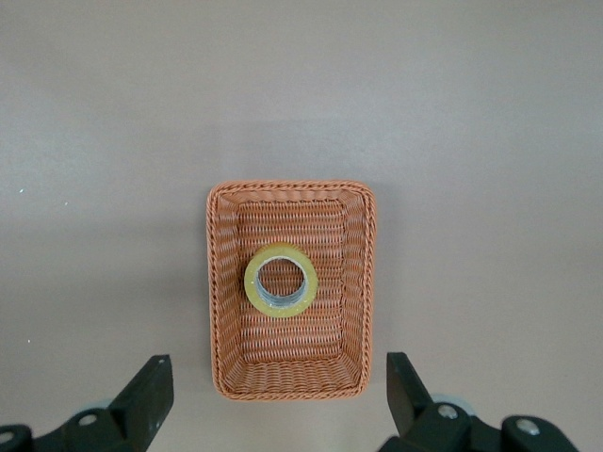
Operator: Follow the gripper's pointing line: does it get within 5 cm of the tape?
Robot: No.
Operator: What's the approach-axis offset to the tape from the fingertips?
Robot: 38.4 cm.
